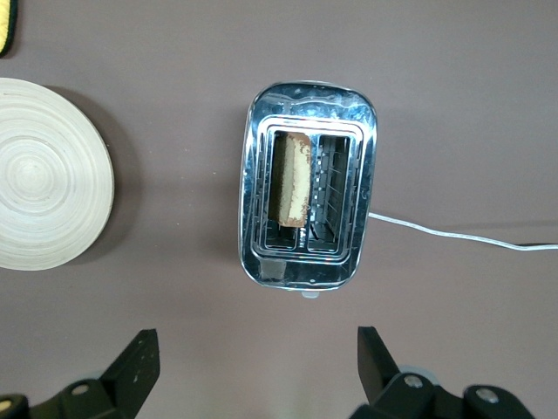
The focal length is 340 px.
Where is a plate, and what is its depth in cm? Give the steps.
Position in the image: (57, 179)
Opposite edges: (57, 94), (57, 265)
Apparent span = 265 - 94 = 171 px
Real span ≈ 27.8 cm
Depth = focal length * real span / apparent span = 340 * 27.8 / 171 = 55.3 cm
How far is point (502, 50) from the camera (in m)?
0.536
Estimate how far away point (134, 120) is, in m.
0.555
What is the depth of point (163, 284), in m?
0.611
